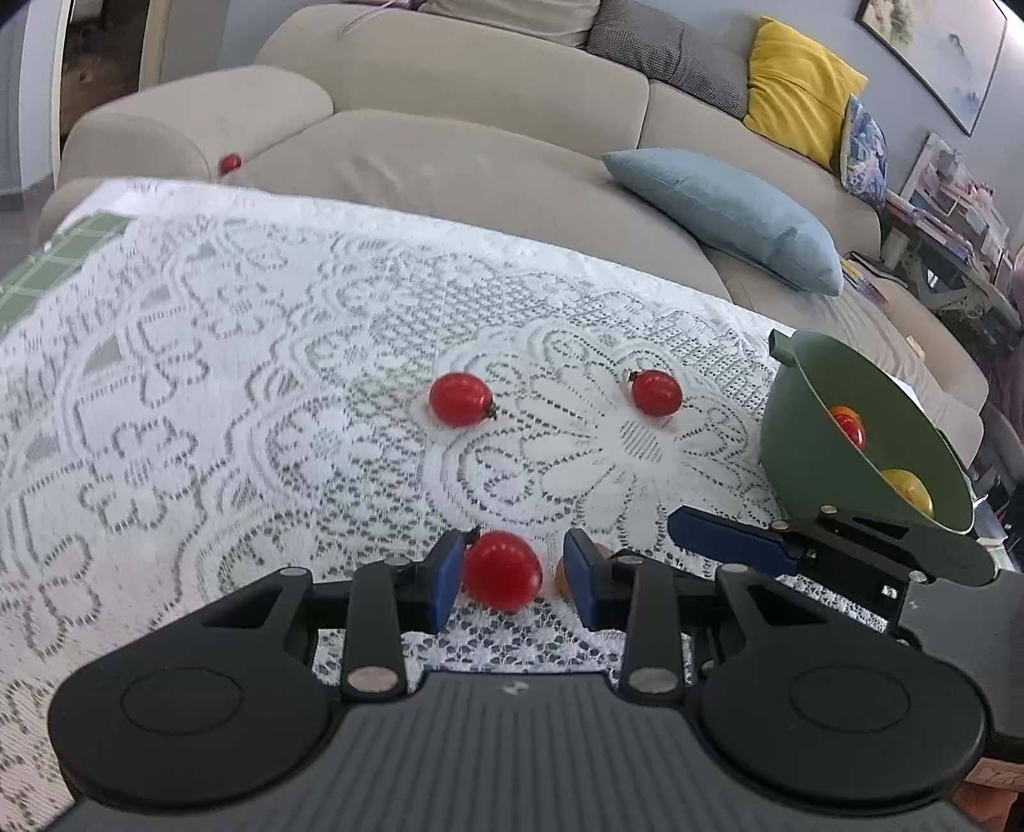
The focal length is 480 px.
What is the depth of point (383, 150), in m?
0.571
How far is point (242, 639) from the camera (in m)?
0.064
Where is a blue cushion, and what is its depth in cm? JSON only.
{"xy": [723, 212], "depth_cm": 65.8}
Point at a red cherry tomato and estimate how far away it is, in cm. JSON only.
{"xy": [501, 569], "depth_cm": 17.4}
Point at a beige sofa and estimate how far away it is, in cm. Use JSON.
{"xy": [447, 160], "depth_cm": 59.2}
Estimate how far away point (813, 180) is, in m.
1.097
